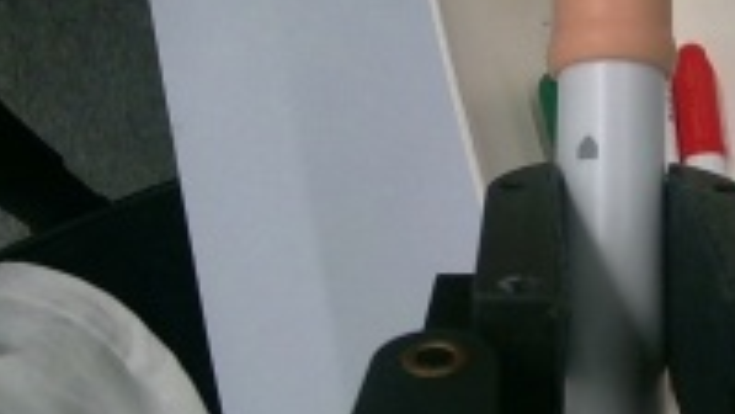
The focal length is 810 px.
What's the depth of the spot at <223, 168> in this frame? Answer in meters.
0.359m

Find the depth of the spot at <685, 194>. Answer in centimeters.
8.7cm

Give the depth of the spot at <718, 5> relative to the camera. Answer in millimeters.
304mm

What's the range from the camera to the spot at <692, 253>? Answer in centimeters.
8.1cm

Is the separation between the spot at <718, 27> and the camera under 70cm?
Yes

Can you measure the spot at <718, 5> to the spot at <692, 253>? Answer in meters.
0.262m

